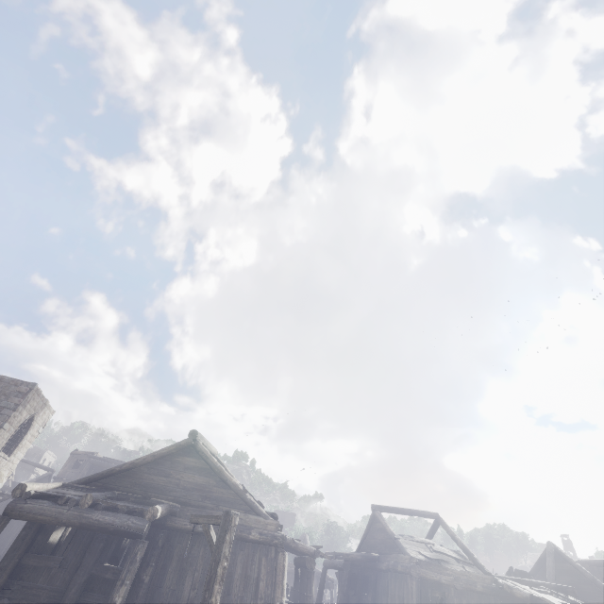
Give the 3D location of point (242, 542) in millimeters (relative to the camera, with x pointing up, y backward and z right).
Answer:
(-9444, -11875, -2356)

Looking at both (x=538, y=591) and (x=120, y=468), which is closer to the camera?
(x=120, y=468)

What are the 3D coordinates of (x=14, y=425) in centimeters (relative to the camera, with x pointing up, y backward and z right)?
(-898, -2203, -2096)

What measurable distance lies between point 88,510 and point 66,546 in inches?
94.8

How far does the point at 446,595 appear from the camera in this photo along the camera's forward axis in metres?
13.7

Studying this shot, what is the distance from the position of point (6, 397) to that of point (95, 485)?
15881mm

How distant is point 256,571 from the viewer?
11297mm

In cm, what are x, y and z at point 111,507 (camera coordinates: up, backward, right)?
(-750, -1103, -695)

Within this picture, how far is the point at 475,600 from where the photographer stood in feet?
53.7

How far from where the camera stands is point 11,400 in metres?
21.8

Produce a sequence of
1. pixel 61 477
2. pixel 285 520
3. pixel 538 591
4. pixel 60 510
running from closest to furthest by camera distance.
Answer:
pixel 60 510, pixel 538 591, pixel 61 477, pixel 285 520

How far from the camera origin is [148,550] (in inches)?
437

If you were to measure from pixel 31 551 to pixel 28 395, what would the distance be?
631 inches

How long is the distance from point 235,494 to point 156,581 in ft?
11.9

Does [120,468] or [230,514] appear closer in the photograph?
[230,514]

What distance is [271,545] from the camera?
11.9 meters

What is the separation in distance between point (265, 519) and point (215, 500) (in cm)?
223

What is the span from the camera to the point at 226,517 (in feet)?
23.8

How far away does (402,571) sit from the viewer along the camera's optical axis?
675 inches

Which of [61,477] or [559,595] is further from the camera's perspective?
[61,477]

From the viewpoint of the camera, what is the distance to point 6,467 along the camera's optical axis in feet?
75.0

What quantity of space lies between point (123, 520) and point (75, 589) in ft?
9.15

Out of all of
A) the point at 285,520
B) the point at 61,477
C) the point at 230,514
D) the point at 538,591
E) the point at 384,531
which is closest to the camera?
the point at 230,514
